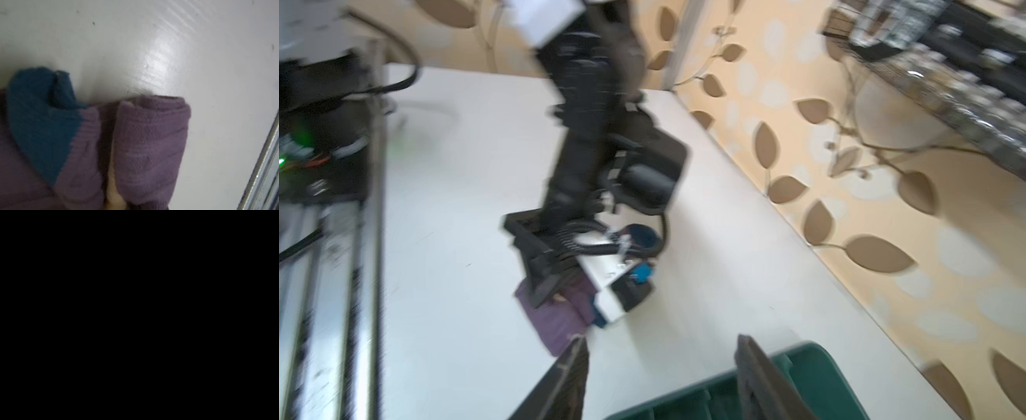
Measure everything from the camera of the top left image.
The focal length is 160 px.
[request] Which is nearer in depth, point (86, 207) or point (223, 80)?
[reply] point (86, 207)
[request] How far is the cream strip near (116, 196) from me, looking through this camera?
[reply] 0.077 m
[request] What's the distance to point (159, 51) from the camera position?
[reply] 0.096 m
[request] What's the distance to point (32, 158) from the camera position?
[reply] 0.072 m
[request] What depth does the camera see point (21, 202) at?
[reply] 0.079 m
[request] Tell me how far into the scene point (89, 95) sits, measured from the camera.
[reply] 0.086 m
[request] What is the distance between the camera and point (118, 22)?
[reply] 0.085 m
